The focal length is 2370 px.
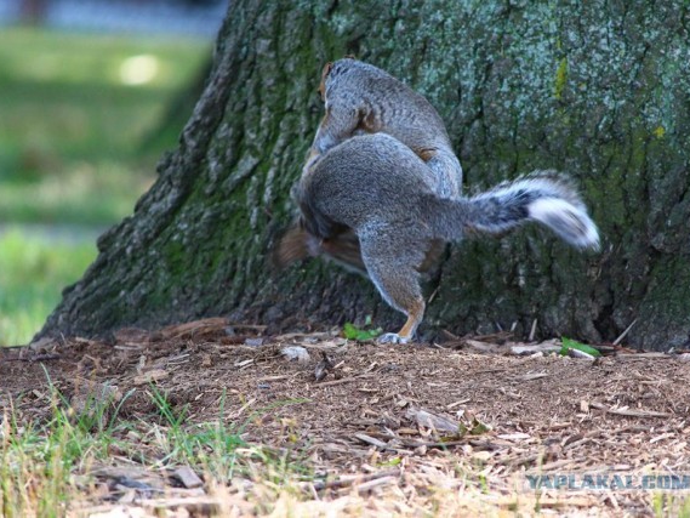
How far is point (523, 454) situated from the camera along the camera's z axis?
7.12m

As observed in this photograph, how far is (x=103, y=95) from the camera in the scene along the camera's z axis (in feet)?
121

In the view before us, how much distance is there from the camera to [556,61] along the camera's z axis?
9433 mm

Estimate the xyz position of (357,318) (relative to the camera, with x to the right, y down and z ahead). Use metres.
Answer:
(0.05, 0.25, 10.00)

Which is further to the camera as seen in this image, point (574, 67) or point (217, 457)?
point (574, 67)

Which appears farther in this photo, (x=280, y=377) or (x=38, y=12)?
(x=38, y=12)

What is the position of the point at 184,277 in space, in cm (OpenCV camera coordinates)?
(-70, 8, 1044)

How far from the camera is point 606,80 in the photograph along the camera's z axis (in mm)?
9309

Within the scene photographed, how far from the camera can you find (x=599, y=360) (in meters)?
8.32

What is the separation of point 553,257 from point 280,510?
3526mm

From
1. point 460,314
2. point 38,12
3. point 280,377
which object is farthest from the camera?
point 38,12

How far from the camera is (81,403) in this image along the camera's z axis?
310 inches

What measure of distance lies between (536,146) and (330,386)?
6.17 feet

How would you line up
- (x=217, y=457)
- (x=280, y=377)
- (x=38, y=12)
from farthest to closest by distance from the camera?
(x=38, y=12) → (x=280, y=377) → (x=217, y=457)

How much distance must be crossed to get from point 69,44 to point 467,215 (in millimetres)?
40211

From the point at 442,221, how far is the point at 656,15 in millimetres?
1167

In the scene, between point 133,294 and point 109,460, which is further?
point 133,294

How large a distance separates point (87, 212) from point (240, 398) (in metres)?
14.0

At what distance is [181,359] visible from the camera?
345 inches

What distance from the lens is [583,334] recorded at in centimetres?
936

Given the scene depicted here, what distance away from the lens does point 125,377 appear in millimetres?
8497

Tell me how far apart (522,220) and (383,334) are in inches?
45.0

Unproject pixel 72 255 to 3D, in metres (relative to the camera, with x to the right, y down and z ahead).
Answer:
(-2.09, -0.03, 18.16)
